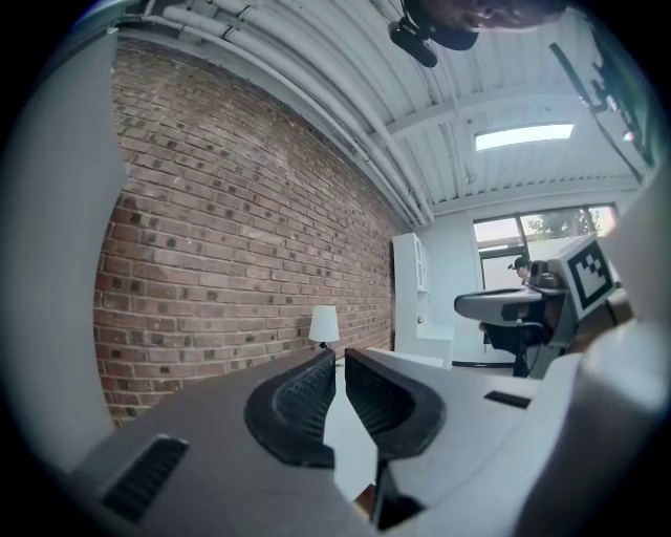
Estimate the true distance between the spot at pixel <279, 192> and the spot at pixel <370, 356>. In millimetres, please. Roughly is fine. Reply in plain English.

Straight-line distance, the spot at pixel <279, 192> to the spot at pixel <370, 356>: 900 mm.

Between the spot at pixel <240, 309> and the spot at pixel <366, 137>, how far is it? In millimetres, please. Roughly is fine. Answer in a sentence.

The straight-line distance between the spot at pixel <366, 137> and the spot at pixel <240, 309> is 1552 mm.

the depth at the spot at pixel <214, 371>? In millimetres, please. Roughly is fine. Answer in a sentence.

The camera depth at the spot at pixel <214, 371> is 464 mm.

What's the z-distance of the spot at pixel <279, 192> from the camera? In millimetres, please. Roughly is fine. Answer in a sentence.

The distance from the camera to the spot at pixel <279, 192> is 784 mm.

Is the gap between the camera and the spot at pixel <200, 223> smaller than 220 mm?

no

